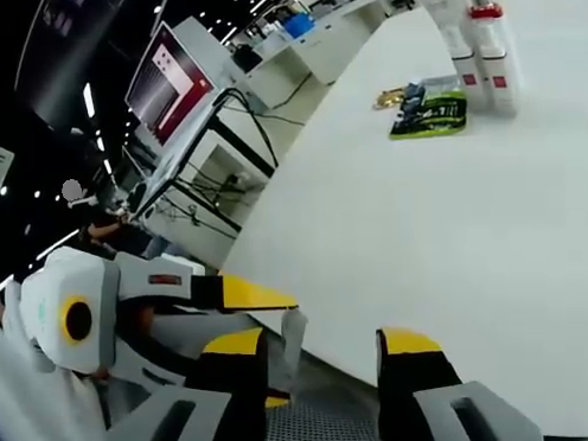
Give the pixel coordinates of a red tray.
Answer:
I can't see the red tray here.
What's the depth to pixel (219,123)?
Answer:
The camera is 0.688 m from pixel (219,123).
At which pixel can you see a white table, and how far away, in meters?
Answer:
(510,227), 0.154 m
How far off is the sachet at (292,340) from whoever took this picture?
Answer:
Looks like 0.143 m.
